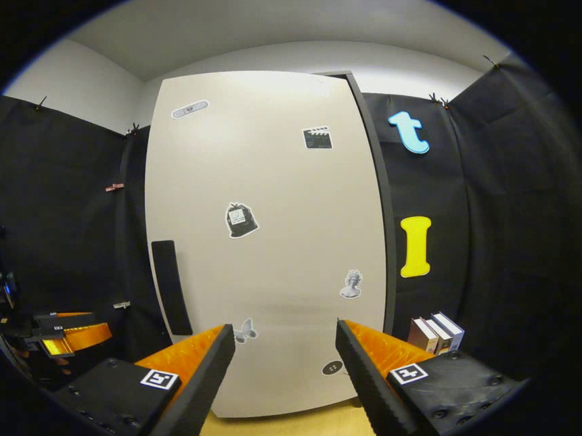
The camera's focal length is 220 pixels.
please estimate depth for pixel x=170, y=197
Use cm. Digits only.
28
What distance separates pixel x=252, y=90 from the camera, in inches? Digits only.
12
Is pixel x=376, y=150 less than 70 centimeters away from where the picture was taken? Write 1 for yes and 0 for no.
1
